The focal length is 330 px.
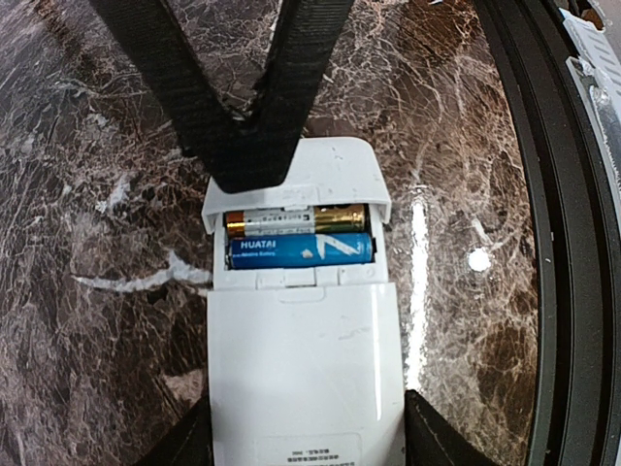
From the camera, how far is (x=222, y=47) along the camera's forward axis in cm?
14.4

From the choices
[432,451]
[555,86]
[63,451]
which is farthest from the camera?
[555,86]

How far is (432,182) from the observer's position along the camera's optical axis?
0.388 feet

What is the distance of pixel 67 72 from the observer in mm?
147

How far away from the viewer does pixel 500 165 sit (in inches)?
4.73

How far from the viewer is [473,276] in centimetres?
10.7

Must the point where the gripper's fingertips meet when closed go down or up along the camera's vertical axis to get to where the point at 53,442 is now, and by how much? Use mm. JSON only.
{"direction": "down", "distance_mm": 30}

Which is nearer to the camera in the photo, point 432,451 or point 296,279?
point 432,451

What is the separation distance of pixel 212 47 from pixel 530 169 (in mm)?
160

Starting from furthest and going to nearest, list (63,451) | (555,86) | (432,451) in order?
(555,86)
(63,451)
(432,451)

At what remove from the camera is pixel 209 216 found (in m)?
0.099

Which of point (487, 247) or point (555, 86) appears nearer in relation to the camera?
point (487, 247)

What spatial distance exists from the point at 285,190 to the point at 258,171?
26mm

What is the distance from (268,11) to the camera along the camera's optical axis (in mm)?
152

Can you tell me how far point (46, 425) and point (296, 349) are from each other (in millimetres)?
114

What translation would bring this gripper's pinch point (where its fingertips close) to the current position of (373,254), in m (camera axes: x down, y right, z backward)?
(-0.048, 0.018, -0.004)

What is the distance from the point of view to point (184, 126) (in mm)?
61

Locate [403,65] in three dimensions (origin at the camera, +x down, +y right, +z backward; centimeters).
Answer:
(-7.8, 4.7, -13.7)

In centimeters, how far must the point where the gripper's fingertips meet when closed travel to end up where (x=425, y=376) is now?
3.9

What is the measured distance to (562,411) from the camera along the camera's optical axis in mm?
89

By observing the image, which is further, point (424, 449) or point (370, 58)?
point (370, 58)

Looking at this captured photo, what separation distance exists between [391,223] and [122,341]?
0.344 feet

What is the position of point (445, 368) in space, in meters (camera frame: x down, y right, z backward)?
(0.045, 0.048, -0.098)

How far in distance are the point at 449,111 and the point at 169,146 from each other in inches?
4.72

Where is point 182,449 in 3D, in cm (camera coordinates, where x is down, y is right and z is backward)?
(5.1, -2.8, -6.4)

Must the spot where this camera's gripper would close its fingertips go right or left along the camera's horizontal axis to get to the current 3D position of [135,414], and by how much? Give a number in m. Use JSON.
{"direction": "left", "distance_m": 0.061}

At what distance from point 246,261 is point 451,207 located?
76 millimetres
